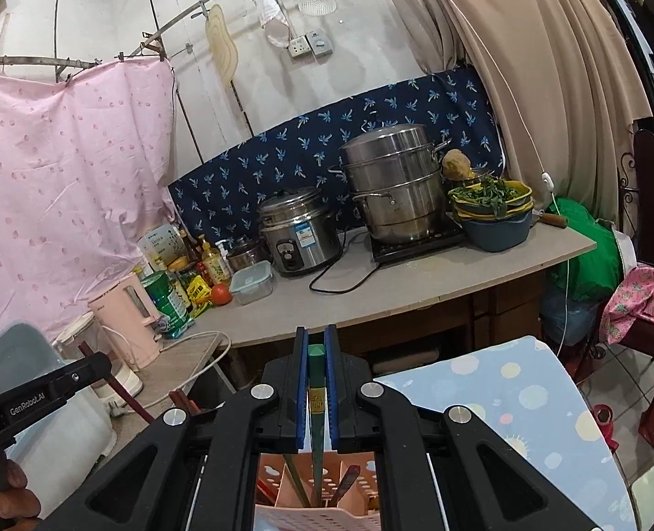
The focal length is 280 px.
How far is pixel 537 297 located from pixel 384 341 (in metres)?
0.515

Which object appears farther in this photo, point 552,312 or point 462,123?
point 462,123

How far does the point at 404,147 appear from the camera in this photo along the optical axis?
670mm

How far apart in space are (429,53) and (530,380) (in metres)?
1.188

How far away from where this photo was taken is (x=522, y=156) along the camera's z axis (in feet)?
2.670

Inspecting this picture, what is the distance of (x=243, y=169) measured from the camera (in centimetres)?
110.0

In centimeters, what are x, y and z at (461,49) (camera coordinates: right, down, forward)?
(54.9, -86.3, 78.8)

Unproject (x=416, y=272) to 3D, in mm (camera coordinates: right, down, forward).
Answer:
(236, 18, 719)

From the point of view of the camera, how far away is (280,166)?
1.082m

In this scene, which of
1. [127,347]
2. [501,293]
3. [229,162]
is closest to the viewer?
[127,347]

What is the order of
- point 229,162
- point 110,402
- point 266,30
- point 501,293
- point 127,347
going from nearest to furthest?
1. point 110,402
2. point 127,347
3. point 501,293
4. point 266,30
5. point 229,162

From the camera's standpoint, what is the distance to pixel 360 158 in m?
0.718

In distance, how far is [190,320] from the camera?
866mm

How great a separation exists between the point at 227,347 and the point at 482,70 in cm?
124.0

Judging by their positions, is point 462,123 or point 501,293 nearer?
point 501,293

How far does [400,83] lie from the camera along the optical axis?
89.9cm

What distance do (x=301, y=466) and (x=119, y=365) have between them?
61.6 cm

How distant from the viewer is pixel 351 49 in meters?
0.956

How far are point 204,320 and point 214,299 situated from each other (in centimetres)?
9.1

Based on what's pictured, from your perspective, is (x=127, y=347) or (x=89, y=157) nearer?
(x=127, y=347)

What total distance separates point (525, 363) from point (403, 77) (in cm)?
115.4

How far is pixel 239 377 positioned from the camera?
84.9cm

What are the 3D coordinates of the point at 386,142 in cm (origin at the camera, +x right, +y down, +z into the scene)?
(15.3, -31.4, 66.4)
